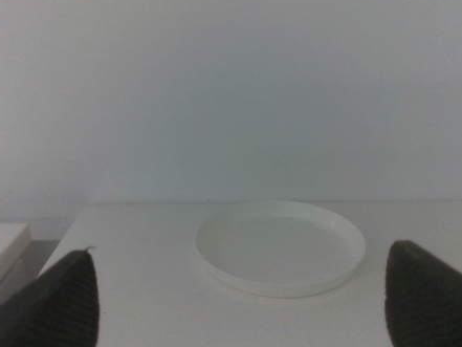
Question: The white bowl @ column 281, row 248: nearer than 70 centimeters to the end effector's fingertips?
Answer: Yes.

